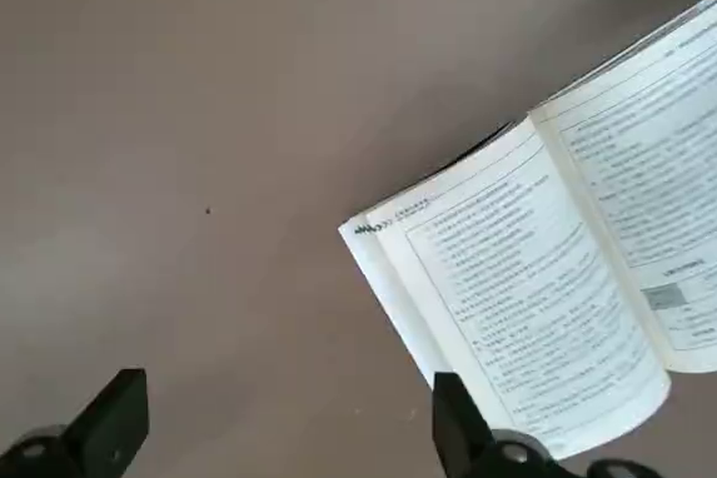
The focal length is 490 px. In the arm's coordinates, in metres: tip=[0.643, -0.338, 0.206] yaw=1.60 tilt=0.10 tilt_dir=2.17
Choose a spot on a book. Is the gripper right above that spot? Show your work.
Book: at (546, 269)
Going straight down, the gripper lands at: (289, 267)
Offset right in the image ≈ 0.180 m
Offset up in the image ≈ 0.003 m
Image right, in the arm's axes = (cos(yaw), sin(yaw)) = (cos(1.60), sin(1.60)) = (-0.029, 1.000)
Image up, in the arm's axes = (-sin(yaw), cos(yaw)) = (-1.000, -0.029)
Move = offset right × image right + offset up × image up = 0.180 × (-0.029, 1.000) + 0.003 × (-1.000, -0.029) = (-0.008, 0.180) m
Goal = tip + move = (0.643, -0.338) + (-0.008, 0.180) = (0.635, -0.158) m
Length of the move = √((-0.008)² + 0.180²) = 0.180 m
Lined up (within 0.02 m)? 0.180 ≥ 0.02, so no
